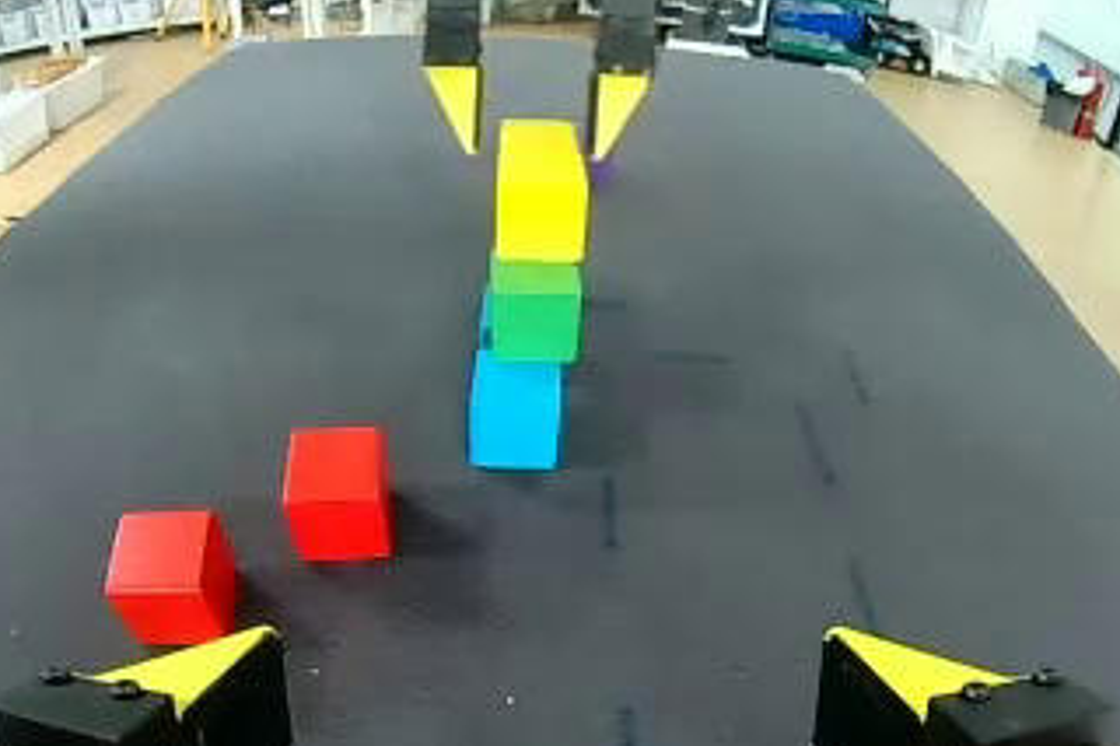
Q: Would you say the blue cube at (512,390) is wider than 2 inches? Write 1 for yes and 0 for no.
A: 0
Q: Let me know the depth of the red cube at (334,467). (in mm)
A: roughly 214 millimeters
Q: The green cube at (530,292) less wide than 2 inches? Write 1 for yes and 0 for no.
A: 1
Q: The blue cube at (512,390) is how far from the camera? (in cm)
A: roughly 24.8 centimeters
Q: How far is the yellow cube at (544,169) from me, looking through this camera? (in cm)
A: roughly 24.4 centimeters
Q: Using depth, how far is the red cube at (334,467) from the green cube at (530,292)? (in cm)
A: roughly 8.4 centimeters
